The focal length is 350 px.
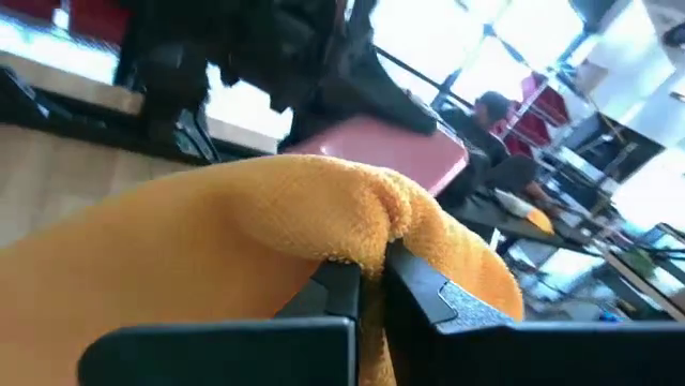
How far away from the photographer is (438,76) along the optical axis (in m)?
3.833

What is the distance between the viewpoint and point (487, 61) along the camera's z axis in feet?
12.391

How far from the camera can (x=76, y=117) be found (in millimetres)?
450

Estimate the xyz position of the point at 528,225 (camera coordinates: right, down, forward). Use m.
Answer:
(0.800, 0.139, 1.493)

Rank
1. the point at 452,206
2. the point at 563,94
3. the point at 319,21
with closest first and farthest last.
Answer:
1. the point at 319,21
2. the point at 452,206
3. the point at 563,94

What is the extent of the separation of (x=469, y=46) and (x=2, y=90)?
400.0 cm

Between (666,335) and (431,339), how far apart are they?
0.095 feet

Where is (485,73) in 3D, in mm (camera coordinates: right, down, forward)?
(1578, -1338, 3836)

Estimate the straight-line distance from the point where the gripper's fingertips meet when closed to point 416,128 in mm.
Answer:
134

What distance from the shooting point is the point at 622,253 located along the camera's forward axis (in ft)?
5.545

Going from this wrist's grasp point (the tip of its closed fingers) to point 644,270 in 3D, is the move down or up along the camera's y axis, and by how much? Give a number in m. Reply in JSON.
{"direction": "down", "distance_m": 0.345}

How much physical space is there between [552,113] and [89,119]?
4124 mm

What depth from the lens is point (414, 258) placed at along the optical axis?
0.284 ft

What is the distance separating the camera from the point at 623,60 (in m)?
3.430

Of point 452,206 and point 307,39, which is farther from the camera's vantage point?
point 452,206

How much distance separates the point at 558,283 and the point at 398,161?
3.498 m

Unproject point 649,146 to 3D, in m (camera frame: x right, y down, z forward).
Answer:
(2.058, -0.318, 2.305)

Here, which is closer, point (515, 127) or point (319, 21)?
point (319, 21)

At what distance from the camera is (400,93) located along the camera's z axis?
0.218m

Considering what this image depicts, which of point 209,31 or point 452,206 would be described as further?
point 452,206

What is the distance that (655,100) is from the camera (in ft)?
10.306

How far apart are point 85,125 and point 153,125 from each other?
8.0 centimetres

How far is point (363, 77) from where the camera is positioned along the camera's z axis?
21.1 centimetres

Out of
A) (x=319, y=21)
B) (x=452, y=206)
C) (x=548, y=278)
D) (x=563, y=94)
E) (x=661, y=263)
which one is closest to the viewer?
(x=319, y=21)

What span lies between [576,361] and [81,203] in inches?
18.35

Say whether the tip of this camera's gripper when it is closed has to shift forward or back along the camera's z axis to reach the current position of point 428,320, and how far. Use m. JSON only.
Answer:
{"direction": "back", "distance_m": 0.050}

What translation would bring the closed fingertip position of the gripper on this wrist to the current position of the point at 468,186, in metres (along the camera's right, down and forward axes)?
(0.430, -0.045, 1.114)
